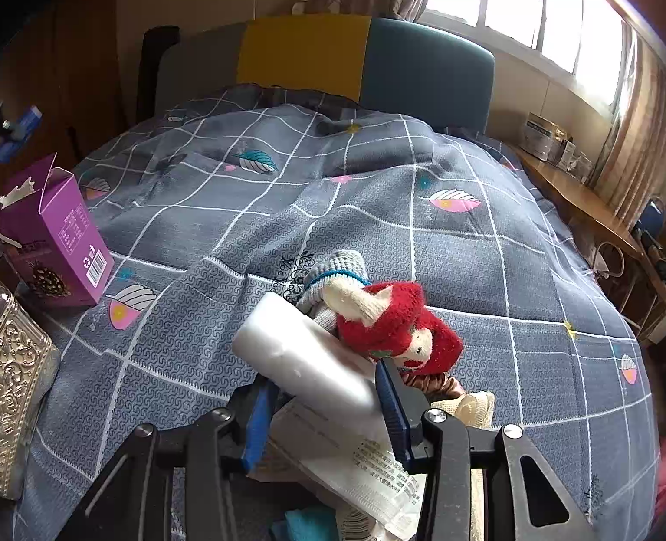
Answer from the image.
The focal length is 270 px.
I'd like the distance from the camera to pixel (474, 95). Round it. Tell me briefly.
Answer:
Approximately 56 centimeters.
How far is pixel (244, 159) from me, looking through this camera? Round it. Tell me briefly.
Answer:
Around 40 centimeters.
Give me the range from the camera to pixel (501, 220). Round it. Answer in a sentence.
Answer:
I'd say 29 centimeters.
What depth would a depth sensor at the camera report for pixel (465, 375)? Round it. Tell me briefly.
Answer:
Looks like 18 centimeters.
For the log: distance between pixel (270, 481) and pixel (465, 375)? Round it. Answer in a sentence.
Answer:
It's about 16 centimeters.
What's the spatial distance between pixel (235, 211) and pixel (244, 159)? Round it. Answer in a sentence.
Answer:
I get 16 centimeters.
